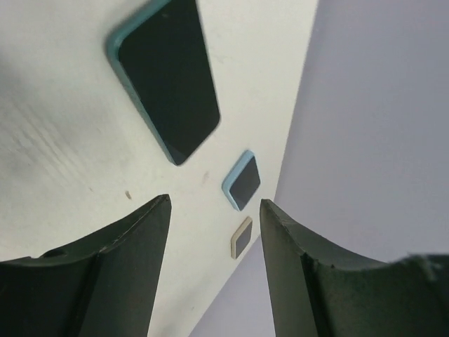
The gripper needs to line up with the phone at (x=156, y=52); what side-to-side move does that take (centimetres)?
3.9 centimetres left.
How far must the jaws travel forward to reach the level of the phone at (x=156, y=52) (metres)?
Approx. 0.091 metres.
